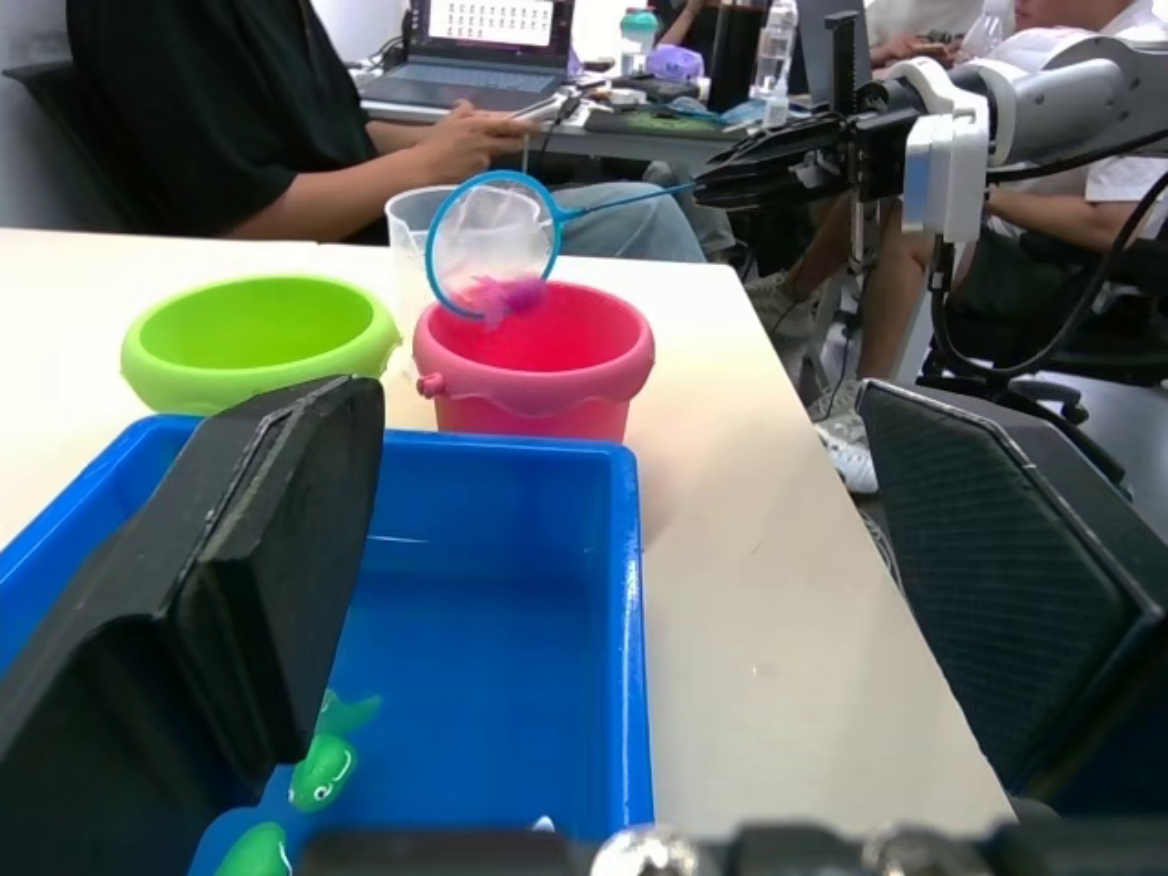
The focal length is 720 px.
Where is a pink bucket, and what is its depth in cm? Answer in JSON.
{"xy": [570, 338], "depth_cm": 36.8}
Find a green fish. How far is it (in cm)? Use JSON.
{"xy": [322, 774], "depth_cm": 21.5}
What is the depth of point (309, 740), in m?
0.072
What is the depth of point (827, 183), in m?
0.355
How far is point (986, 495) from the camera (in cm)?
7.1
